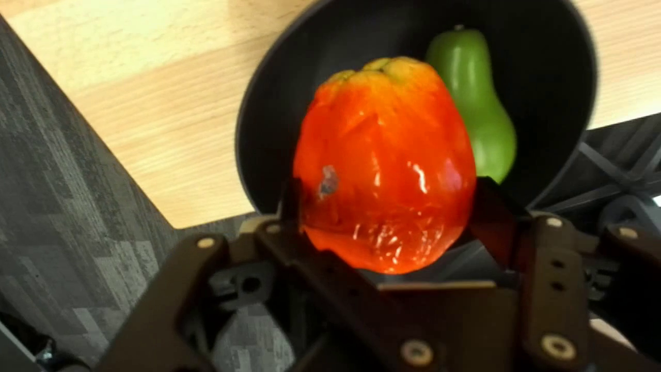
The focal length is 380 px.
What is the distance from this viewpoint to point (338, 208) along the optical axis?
141 millimetres

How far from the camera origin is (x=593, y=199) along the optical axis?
120.5 centimetres

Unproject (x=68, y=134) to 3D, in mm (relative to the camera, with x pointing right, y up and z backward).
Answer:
(-808, 166, -1166)

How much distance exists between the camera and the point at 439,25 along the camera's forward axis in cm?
21.1

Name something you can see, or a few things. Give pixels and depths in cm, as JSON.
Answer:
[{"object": "green pear-shaped vegetable", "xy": [474, 103], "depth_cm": 19.8}, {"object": "large glossy red-orange fruit", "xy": [388, 155], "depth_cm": 13.1}]

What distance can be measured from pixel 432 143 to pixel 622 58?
0.170 m

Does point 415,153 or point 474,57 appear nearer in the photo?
point 415,153

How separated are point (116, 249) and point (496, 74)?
1.577m

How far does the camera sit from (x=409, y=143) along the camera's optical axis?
0.132m

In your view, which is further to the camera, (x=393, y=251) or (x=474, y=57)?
(x=474, y=57)

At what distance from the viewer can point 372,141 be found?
5.17 inches

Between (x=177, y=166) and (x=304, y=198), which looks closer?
(x=304, y=198)

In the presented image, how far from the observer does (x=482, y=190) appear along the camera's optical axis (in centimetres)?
15.1

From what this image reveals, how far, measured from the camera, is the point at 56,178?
1267 millimetres

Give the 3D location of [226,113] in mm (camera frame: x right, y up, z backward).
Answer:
(-66, 47, -237)

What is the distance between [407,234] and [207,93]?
0.155m

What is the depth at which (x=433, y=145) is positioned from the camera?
0.134m

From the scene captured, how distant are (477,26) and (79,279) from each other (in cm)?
181.6
